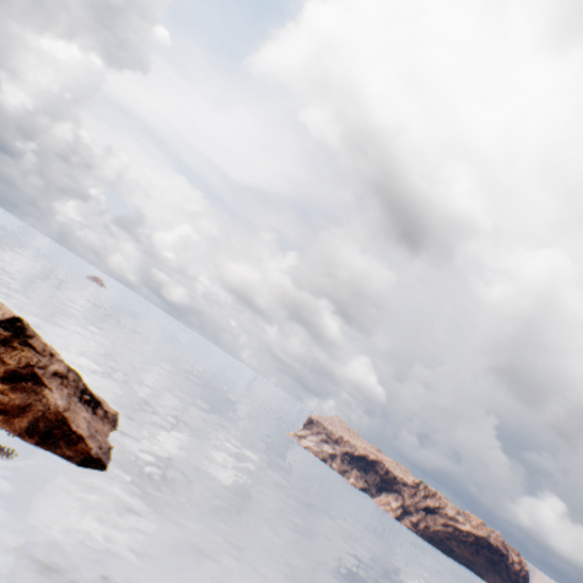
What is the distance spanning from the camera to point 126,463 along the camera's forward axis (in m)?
71.6

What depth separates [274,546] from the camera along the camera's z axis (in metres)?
76.7

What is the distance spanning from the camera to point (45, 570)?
138 feet

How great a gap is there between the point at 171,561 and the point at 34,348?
101ft

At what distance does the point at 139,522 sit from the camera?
191 ft

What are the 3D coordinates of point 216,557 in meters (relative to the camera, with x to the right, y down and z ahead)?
(-8.14, 31.22, 61.73)

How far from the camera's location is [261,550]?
72.0m

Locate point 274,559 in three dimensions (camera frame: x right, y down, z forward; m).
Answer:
(-1.43, 37.16, 71.96)

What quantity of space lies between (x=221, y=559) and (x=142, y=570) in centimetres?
1451

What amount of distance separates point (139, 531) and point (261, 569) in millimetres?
18860

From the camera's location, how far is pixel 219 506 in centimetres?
7773

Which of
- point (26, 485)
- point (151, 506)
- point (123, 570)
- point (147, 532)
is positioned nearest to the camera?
point (123, 570)

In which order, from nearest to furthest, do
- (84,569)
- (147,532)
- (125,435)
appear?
(84,569)
(147,532)
(125,435)

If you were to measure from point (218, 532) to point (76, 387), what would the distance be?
27.7m

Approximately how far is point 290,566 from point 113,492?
28.9 m

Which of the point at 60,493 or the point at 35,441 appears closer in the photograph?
the point at 60,493

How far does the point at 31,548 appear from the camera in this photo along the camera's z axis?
43431mm

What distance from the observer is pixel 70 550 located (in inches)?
1823

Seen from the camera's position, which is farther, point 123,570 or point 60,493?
point 60,493

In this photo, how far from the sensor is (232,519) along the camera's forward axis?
76.0 metres

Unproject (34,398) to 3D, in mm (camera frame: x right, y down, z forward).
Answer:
(-30139, 12015, 62102)

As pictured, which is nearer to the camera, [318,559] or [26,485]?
[26,485]

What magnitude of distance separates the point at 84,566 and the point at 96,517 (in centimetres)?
871
